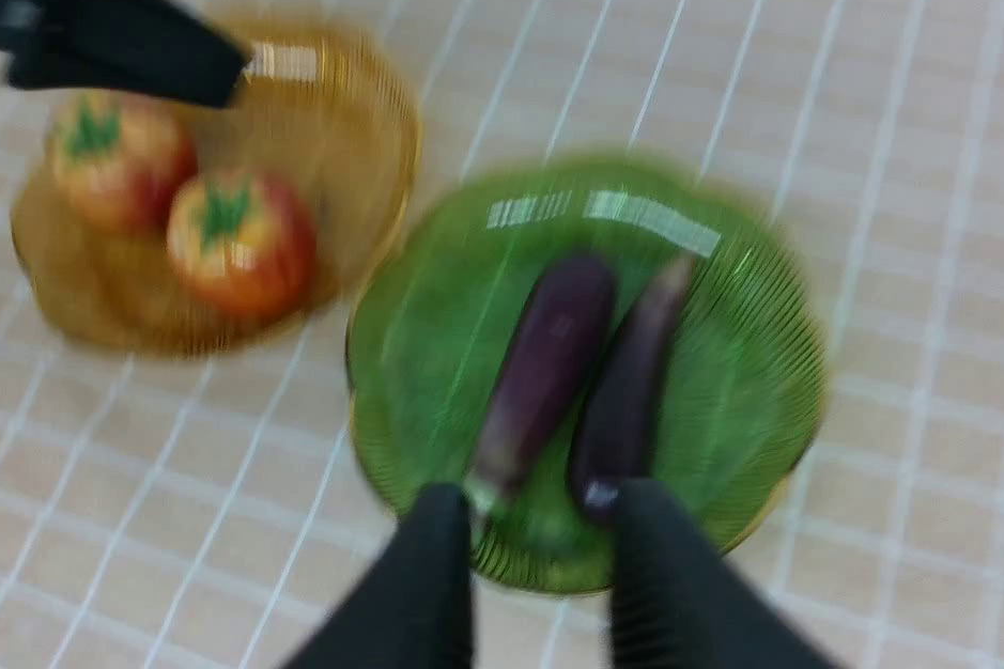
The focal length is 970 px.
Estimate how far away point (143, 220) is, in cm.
50.8
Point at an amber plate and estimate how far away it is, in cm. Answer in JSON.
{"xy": [322, 120], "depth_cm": 53.6}
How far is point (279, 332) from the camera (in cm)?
51.1
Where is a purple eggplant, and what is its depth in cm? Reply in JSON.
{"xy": [612, 440], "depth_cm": 42.5}
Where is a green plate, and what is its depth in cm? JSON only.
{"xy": [602, 202], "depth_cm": 50.2}
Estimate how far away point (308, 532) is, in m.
0.472
